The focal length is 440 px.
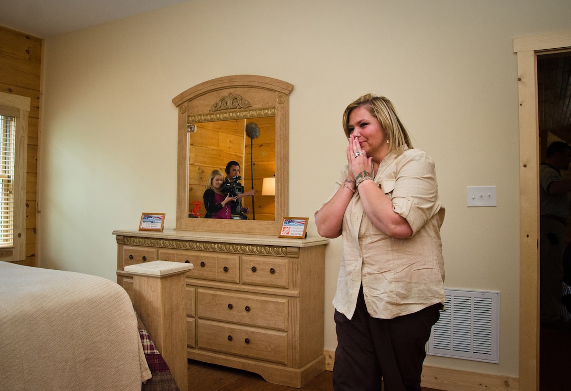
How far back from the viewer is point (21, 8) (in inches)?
149

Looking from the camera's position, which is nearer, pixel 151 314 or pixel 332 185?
pixel 151 314

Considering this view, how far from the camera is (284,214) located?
3090mm

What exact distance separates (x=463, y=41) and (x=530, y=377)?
194cm

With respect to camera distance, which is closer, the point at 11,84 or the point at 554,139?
the point at 11,84

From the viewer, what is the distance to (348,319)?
55.1 inches

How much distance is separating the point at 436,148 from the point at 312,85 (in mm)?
947

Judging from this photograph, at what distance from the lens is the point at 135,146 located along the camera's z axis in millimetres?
3846

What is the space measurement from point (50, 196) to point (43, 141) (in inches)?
22.1

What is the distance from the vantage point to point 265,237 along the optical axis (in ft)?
9.58

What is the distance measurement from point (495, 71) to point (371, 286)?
1820 mm

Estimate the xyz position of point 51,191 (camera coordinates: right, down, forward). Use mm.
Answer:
(-2303, -36, 4363)

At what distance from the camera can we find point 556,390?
8.71ft

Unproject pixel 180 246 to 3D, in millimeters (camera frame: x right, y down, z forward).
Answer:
(-726, 351, 3059)

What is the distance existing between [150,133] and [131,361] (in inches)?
100

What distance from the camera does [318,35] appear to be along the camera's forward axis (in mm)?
3055

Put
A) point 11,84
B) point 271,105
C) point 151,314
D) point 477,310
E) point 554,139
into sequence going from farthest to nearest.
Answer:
point 554,139 → point 11,84 → point 271,105 → point 477,310 → point 151,314

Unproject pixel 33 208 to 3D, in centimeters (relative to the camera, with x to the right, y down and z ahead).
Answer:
(-249, 12, 438)

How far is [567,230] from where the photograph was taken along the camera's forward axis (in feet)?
18.9

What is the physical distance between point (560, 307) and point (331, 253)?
268 cm

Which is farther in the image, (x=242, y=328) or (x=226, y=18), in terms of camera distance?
(x=226, y=18)

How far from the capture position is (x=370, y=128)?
1498mm

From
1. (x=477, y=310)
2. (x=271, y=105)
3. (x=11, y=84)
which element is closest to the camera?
(x=477, y=310)
